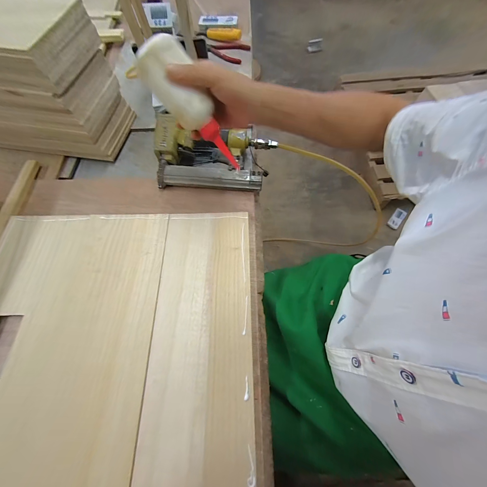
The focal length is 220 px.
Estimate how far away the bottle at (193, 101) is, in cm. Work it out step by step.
Endpoints: (148, 38), (237, 170)
Real span ≈ 21.8 cm
Span in the image = sqrt((237 - 148)^2 + (170 - 38)^2) = 159 px
Depth = focal length * real span / span in the image = 220 * 21.8 / 159 = 30.2 cm
